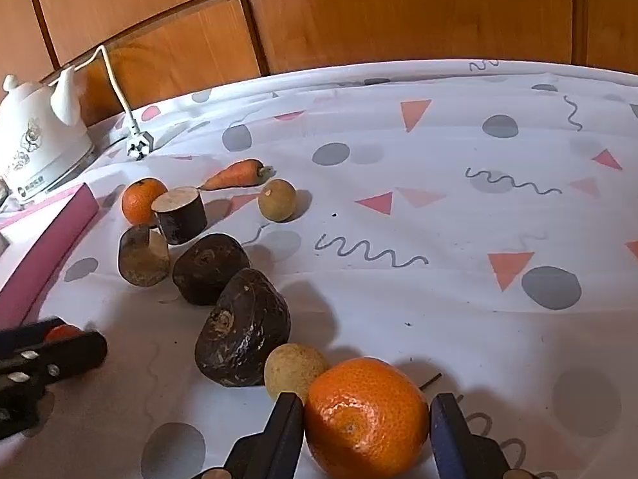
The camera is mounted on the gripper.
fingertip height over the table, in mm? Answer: I'd estimate 16 millimeters.
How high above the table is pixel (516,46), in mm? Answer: Its height is 55 millimeters.
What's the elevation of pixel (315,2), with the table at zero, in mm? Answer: Its height is 124 millimeters.
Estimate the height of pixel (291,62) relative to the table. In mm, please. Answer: It's 50 millimeters up.
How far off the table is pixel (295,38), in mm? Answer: Its height is 81 millimeters.
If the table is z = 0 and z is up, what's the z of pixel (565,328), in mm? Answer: Its height is 0 millimeters.
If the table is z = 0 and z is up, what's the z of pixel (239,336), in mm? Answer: Its height is 23 millimeters.
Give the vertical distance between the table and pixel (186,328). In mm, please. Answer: It's 0 millimeters up.
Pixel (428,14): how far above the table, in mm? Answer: It's 94 millimeters up.
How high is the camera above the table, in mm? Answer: The camera is at 132 millimeters.
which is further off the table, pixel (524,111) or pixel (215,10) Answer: Pixel (215,10) is higher.
